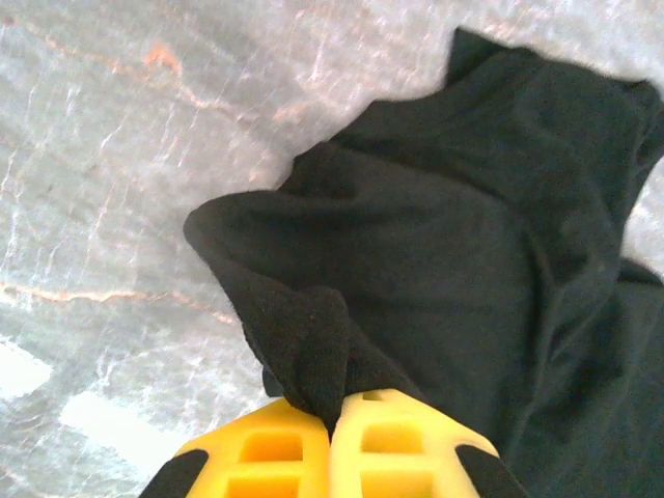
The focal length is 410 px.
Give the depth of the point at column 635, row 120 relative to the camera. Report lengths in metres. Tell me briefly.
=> The distance from the camera to the point at column 635, row 120 is 0.283 metres.
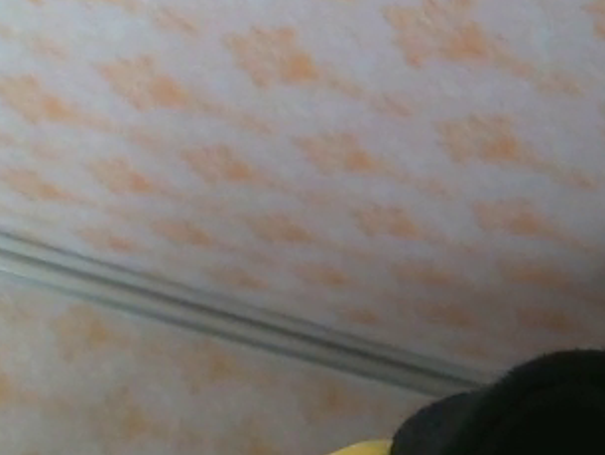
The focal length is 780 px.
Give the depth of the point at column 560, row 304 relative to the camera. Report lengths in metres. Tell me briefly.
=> The distance from the camera to the point at column 560, row 304 is 0.620 metres.
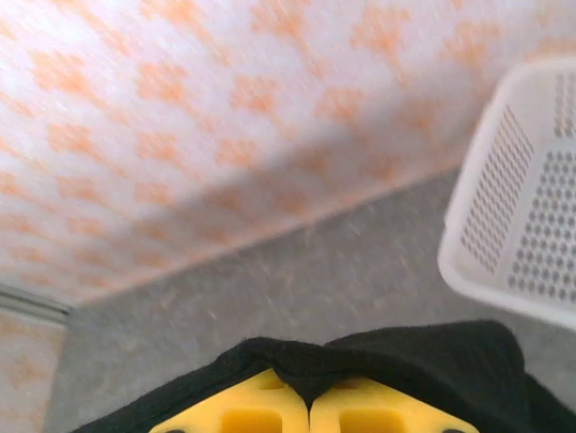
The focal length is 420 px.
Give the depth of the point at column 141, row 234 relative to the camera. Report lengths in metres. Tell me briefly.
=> The distance from the camera to the point at column 141, row 234 is 0.665 metres.
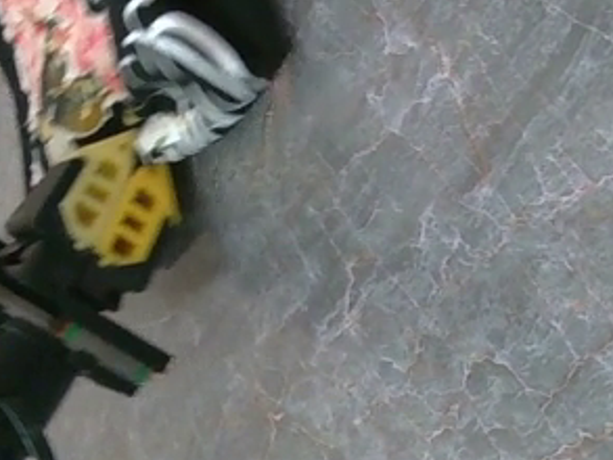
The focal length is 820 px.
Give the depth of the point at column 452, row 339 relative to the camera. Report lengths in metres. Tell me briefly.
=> The distance from the camera to the point at column 452, row 339 is 0.255 metres.
